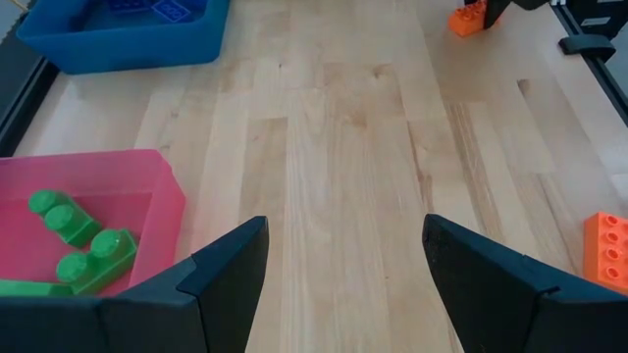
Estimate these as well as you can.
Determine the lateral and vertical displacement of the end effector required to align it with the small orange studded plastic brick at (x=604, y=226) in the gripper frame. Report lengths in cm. right: 23.9 centimetres; down: 7.5 centimetres
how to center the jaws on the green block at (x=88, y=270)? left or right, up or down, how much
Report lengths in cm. left: 21.4 centimetres; down: 11.6 centimetres
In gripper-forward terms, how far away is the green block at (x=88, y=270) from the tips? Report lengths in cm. 13.9 centimetres
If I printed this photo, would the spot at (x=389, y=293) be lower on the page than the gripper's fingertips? yes
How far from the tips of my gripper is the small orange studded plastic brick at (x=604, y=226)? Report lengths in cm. 29.1 centimetres
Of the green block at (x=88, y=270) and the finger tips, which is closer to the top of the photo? the finger tips
